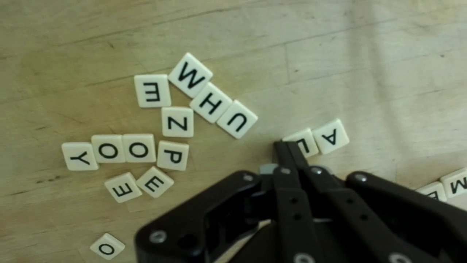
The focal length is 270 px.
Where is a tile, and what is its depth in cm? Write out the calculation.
Position in the image: (190, 76)
Opposite edges: (177, 64), (203, 86)
Apparent span = sqrt((203 - 177)^2 + (86 - 64)^2) = 34 px
Physical span ≈ 1.9 cm
Depth = focal length * physical span / apparent span = 270 * 1.9 / 34 = 15.1 cm
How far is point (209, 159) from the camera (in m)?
0.177
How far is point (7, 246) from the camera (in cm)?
20.1
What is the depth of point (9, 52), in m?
0.144
